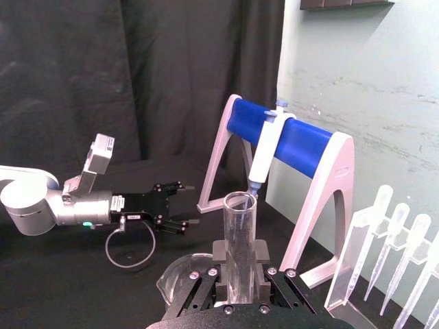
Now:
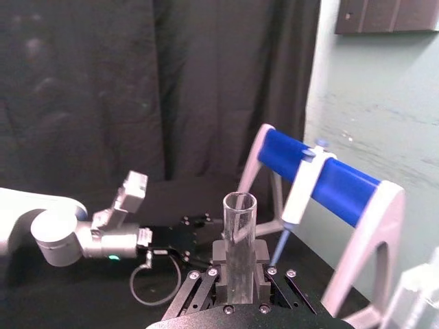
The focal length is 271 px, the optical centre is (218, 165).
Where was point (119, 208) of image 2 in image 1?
[88, 169]
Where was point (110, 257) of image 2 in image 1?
[84, 223]
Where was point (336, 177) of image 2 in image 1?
[296, 135]
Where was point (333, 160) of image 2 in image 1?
[293, 119]
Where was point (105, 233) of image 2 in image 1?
[77, 200]
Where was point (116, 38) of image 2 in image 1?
[82, 13]
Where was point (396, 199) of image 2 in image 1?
[347, 147]
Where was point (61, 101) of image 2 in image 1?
[27, 80]
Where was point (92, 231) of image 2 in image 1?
[63, 197]
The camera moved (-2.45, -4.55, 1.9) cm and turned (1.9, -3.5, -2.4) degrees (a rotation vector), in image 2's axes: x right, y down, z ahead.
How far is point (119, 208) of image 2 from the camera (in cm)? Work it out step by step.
In image 1: (88, 169)
Lens distortion: small
Without the rotation = (88, 169) rotated by (-1.9, 3.5, 2.4) degrees = (107, 173)
Shift in y = 173 − 208 = -35 px
Pixels from centre = 173 − 165 = 8 px
Depth = (focal length × move down − pixels from centre × move ahead) ÷ shift = (271 × (-4.55) − 8 × 1.9) ÷ (-35) = (-1233.05 − 15.2) ÷ (-35) = -1248.25 ÷ (-35) = 35.7 cm
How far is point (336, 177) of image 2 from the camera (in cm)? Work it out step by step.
In image 1: (296, 135)
Lens distortion: small
Without the rotation = (296, 135) rotated by (-1.9, 3.5, 2.4) degrees = (315, 147)
Shift in y = 147 − 177 = -30 px
Pixels from centre = 147 − 165 = -18 px
Depth = (focal length × move down − pixels from centre × move ahead) ÷ shift = (271 × (-4.55) − (-18) × 1.9) ÷ (-30) = (-1233.05 − (-34.2)) ÷ (-30) = -1198.85 ÷ (-30) = 40.0 cm
